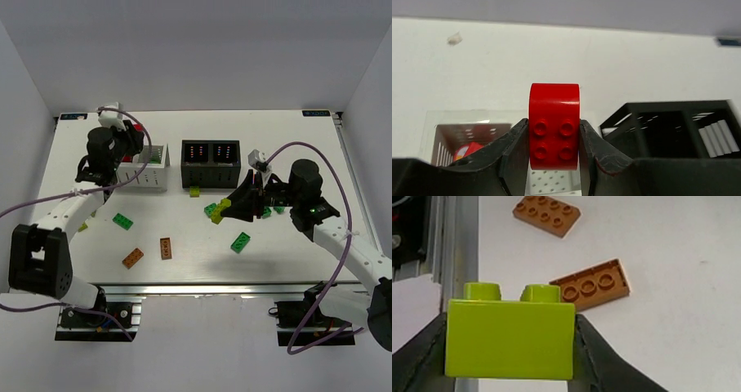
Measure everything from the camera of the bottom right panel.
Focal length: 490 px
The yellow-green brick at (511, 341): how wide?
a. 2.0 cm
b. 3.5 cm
a.
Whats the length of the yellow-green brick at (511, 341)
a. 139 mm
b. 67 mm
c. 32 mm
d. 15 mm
c.
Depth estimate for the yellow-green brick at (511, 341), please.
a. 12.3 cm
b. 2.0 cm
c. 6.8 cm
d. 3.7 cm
a.
